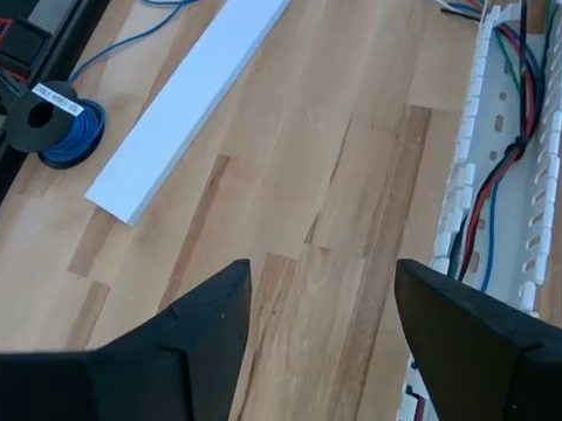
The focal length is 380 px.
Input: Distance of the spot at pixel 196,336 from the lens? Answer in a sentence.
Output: The spot at pixel 196,336 sits about 6.3 cm away.
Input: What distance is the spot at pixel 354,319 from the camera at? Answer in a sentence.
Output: The depth is 24.0 cm.
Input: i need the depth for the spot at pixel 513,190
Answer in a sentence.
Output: I'd say 24.3 cm.
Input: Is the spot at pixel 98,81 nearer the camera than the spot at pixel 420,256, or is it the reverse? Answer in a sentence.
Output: I'd say the spot at pixel 420,256.
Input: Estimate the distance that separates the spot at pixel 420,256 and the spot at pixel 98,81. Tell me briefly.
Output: roughly 32.6 cm
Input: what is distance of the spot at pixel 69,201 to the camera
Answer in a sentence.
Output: I'd estimate 32.4 cm.
